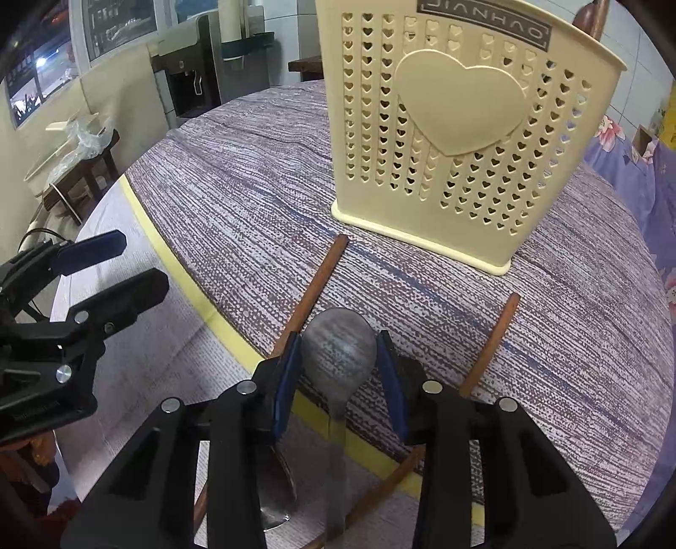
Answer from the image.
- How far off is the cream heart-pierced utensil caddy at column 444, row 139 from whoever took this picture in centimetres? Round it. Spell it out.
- ten centimetres
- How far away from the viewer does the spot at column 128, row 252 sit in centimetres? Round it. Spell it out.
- seventeen centimetres
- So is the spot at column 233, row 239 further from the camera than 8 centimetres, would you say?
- yes
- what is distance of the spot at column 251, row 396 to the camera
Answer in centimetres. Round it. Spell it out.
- seven centimetres
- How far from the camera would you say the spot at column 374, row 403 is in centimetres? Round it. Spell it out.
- eleven centimetres
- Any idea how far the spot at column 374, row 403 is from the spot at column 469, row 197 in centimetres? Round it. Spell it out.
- eleven centimetres
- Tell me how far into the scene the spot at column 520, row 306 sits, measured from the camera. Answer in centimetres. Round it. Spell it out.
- fourteen centimetres
